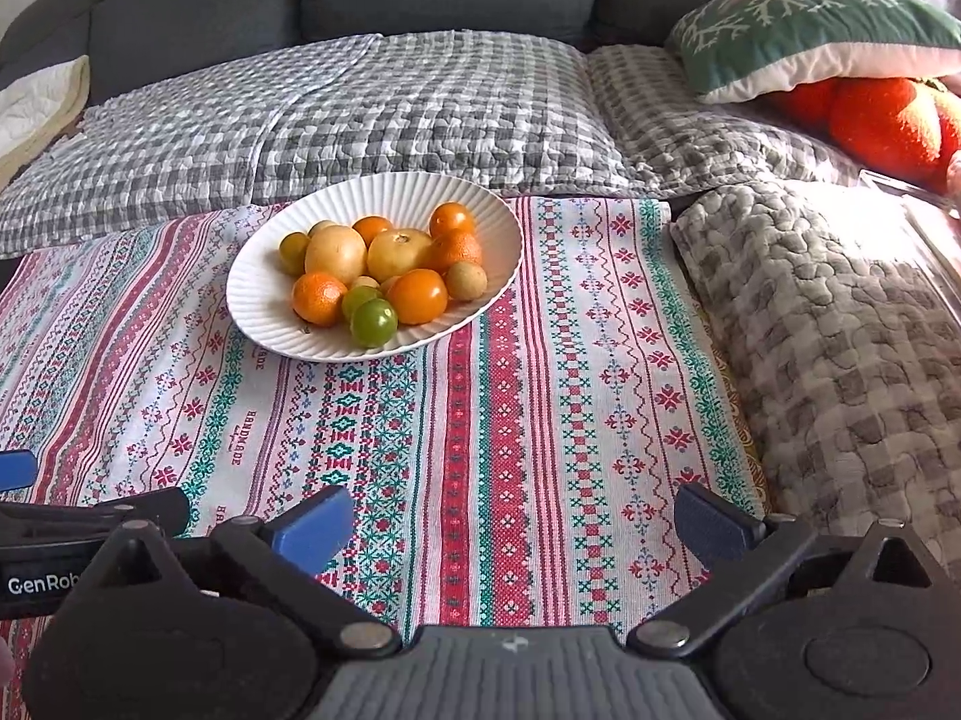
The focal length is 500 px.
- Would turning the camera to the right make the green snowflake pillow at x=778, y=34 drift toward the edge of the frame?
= no
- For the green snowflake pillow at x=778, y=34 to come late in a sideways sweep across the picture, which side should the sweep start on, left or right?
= left
